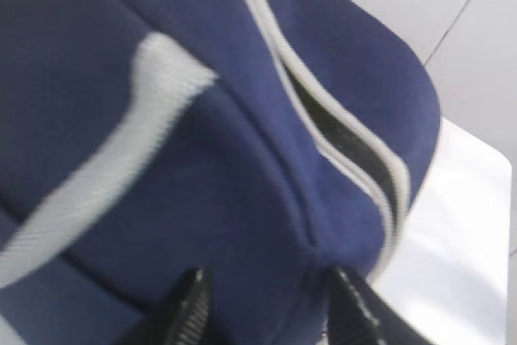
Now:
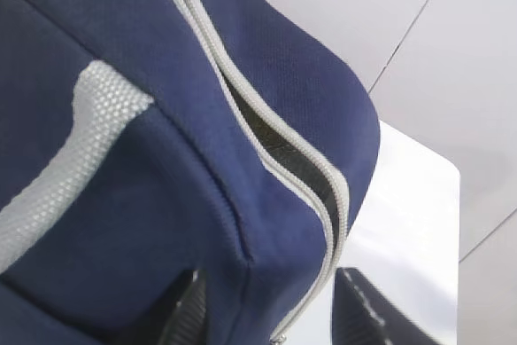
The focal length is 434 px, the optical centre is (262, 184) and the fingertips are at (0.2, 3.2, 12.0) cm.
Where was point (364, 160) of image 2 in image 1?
[423, 146]
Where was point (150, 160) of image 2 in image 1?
[211, 139]
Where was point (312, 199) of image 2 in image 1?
[369, 186]
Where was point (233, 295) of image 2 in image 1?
[293, 281]
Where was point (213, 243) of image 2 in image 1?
[274, 226]
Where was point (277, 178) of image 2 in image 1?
[333, 164]
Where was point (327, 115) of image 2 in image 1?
[386, 98]
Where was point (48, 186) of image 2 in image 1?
[107, 162]
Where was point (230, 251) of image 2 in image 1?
[293, 236]
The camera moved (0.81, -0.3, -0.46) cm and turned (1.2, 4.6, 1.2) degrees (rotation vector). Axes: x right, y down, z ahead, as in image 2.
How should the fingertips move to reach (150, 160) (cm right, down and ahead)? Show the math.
Same point in image 1: (211, 139)
Lens distortion: small
With the camera's turn undone = (211, 139) rotated by (-1.2, -4.6, -1.2) degrees = (175, 149)
Shift in x = 175 - 150 = 25 px
Pixels from centre = 175 - 262 = -87 px
Depth = (focal length * move right - pixels from centre * move ahead) / shift = (434 * 0.81 - (-87) * (-0.46)) / 25 = (351.54 - 40.02) / 25 = 311.52 / 25 = 12.5 cm
Right of the camera = (x - centre x) * depth / focal length = (150 - 262) * 12.5 / 434 = -3.2 cm
Down from the camera = (y - centre y) * depth / focal length = (160 - 184) * 12.5 / 434 = -0.7 cm
Offset = (right, down, depth) - fingertips = (-3.2, -0.7, 12.5) - (0.2, 3.2, 12.0) = (-3.4, -3.9, 0.5) cm
Between the fingers? no
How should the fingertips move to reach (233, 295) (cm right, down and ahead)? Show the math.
Same point in image 1: (293, 281)
Lens distortion: small
With the camera's turn undone = (293, 281) rotated by (-1.2, -4.6, -1.2) degrees = (260, 290)
Shift in x = 260 - 233 = 27 px
Pixels from centre = 260 - 262 = -2 px
Depth = (focal length * move right - pixels from centre * move ahead) / shift = (434 * 0.81 - (-2) * (-0.46)) / 27 = (351.54 - 0.92) / 27 = 350.62 / 27 = 13.0 cm
Right of the camera = (x - centre x) * depth / focal length = (233 - 262) * 13.0 / 434 = -0.9 cm
Down from the camera = (y - centre y) * depth / focal length = (295 - 184) * 13.0 / 434 = 3.3 cm
Offset = (right, down, depth) - fingertips = (-0.9, 3.3, 13.0) - (0.2, 3.2, 12.0) = (-1.1, 0.1, 1.0) cm
Between the fingers? maybe
